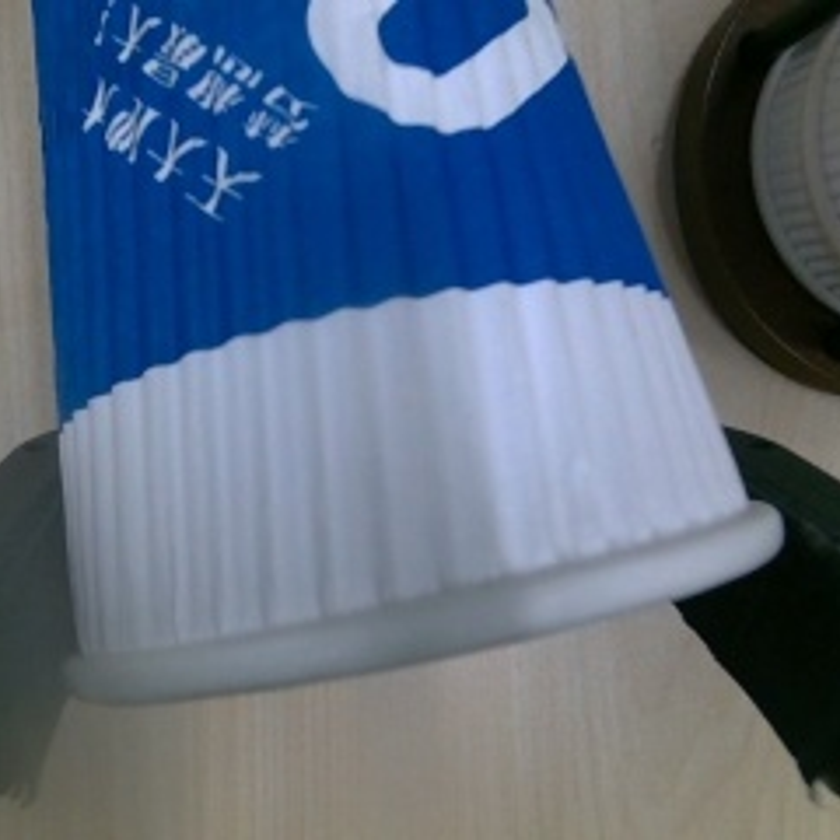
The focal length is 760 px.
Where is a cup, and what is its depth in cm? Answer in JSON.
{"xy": [365, 316], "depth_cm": 5.0}
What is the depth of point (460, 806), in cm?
17.9
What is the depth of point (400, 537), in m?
0.048
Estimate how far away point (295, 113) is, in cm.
5.1
